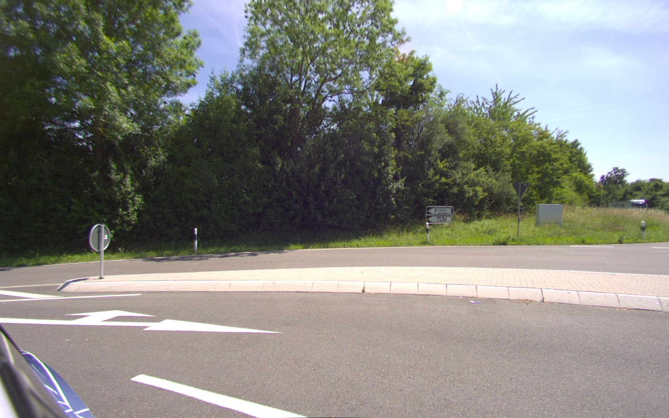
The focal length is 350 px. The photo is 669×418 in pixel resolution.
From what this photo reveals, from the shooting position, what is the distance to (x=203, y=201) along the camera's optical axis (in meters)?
17.0

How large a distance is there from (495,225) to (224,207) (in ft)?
48.3

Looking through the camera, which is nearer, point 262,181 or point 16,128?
point 16,128

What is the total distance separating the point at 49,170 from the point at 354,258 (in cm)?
1363

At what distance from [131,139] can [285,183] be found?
24.4ft

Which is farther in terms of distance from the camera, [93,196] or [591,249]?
[93,196]

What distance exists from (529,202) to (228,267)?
22.8 m

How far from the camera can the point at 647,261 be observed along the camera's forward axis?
31.5 ft

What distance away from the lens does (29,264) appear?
1214cm

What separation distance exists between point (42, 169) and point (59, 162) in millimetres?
682

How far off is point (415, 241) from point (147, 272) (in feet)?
37.0

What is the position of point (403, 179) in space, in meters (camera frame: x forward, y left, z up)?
(19.43, -4.15, 1.53)

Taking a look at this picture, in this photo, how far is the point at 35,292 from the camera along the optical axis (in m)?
7.29

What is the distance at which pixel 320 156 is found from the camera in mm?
18082

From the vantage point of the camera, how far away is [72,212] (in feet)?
50.5

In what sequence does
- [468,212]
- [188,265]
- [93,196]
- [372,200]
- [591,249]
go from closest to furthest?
[188,265], [591,249], [93,196], [372,200], [468,212]

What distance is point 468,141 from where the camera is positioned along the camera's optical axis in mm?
21799

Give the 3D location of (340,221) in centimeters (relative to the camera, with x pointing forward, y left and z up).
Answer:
(1931, -64, -73)

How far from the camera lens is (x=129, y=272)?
994 centimetres

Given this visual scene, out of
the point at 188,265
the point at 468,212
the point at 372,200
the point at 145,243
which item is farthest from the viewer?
the point at 468,212

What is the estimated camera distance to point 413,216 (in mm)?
20186

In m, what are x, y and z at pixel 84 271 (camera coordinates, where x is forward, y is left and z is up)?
(10.35, 7.28, -1.83)

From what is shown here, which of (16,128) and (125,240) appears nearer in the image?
(16,128)
